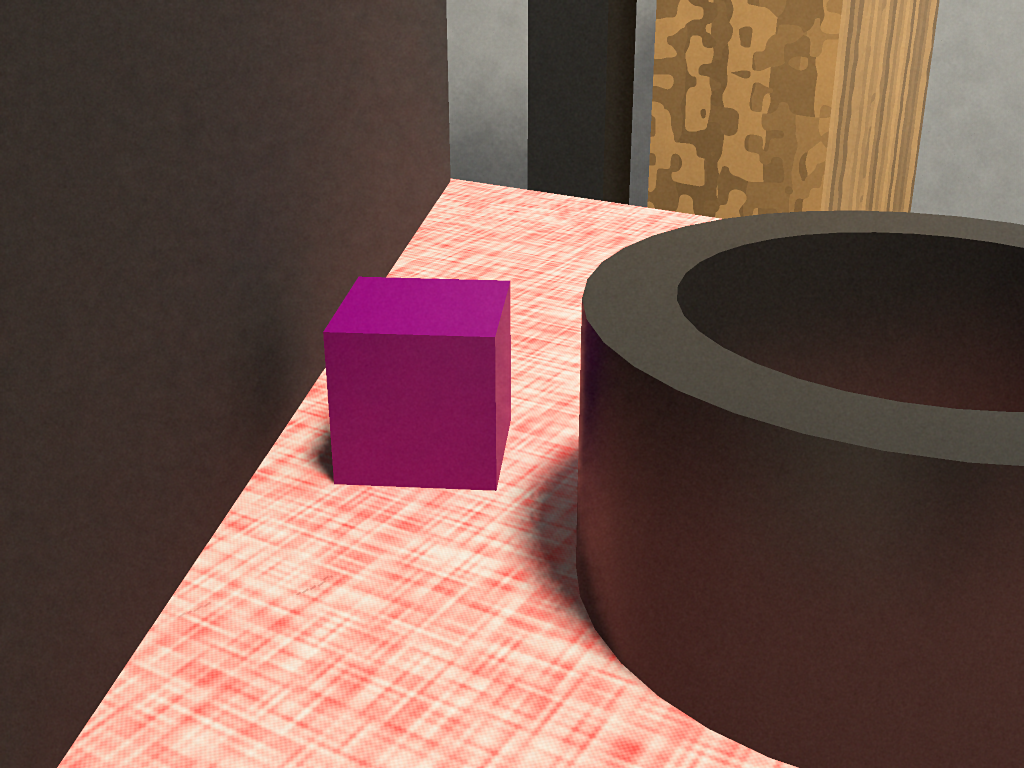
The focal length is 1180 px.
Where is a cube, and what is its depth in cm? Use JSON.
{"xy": [420, 382], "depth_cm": 21.6}
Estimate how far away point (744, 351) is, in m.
0.21
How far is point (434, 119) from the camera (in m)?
0.40
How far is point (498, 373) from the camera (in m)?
0.22
